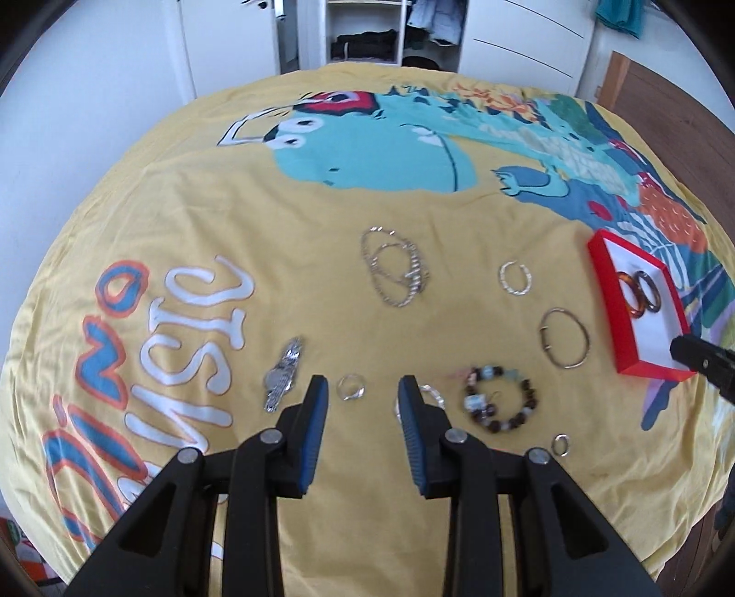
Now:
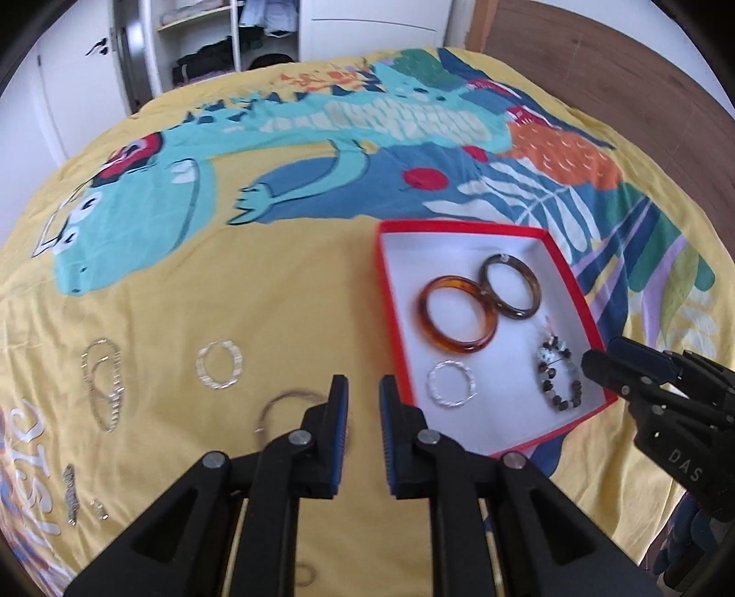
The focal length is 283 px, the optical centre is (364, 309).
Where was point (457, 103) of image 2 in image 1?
[602, 156]
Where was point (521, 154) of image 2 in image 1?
[646, 211]
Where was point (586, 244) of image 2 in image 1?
[681, 285]
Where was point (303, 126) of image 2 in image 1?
[513, 139]
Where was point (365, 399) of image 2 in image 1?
[595, 324]
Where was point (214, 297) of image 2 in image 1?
[503, 235]
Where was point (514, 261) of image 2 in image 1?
[648, 278]
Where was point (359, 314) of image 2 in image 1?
[588, 277]
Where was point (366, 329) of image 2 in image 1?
[592, 286]
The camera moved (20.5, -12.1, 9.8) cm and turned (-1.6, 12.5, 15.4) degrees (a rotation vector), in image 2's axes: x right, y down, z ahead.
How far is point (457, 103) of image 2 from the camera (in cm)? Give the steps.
Same point in image 1: (602, 156)
Lens distortion: too large to triangulate
Depth ≈ 51.3 cm
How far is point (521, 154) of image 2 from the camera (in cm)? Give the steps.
Same point in image 1: (646, 211)
Lens distortion: too large to triangulate
Depth ≈ 40.8 cm
